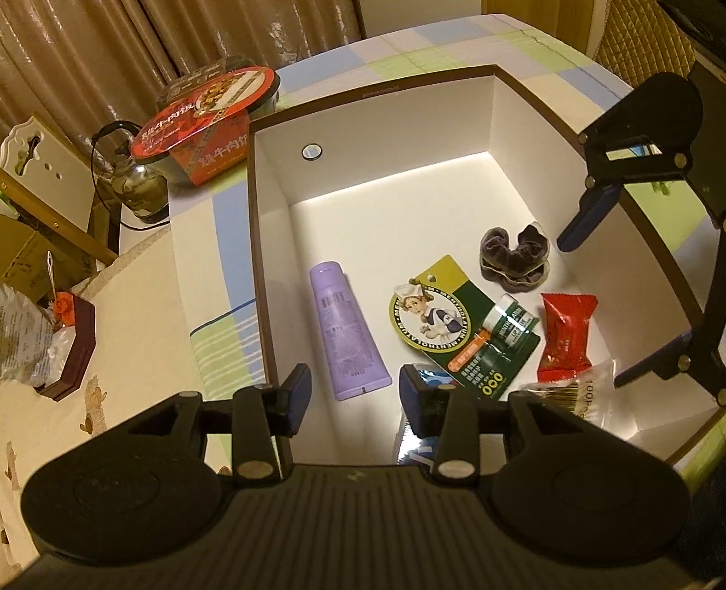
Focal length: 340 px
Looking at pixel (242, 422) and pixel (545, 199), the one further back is pixel (545, 199).
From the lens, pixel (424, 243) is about 12.3 in away.
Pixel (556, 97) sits 15.5 in from the camera.
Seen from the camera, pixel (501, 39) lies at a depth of 19.4 in.
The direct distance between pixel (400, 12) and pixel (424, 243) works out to 43.3 in.
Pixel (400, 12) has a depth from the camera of 35.1 in.
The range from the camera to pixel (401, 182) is 13.8 in.
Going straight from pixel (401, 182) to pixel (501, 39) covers 18.4 in.
